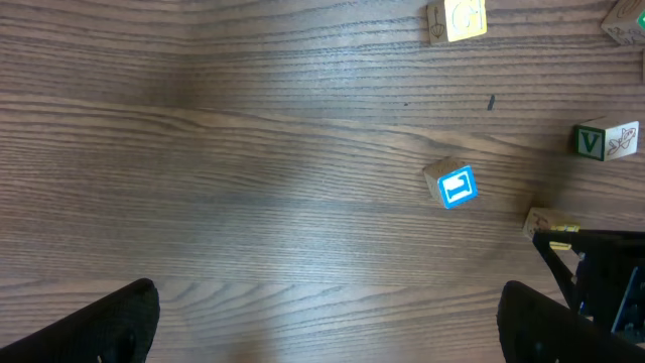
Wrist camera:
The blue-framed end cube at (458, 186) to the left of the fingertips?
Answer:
No.
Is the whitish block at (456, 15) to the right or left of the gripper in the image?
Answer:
Right.
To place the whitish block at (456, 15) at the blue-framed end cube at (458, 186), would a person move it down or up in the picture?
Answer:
Down.
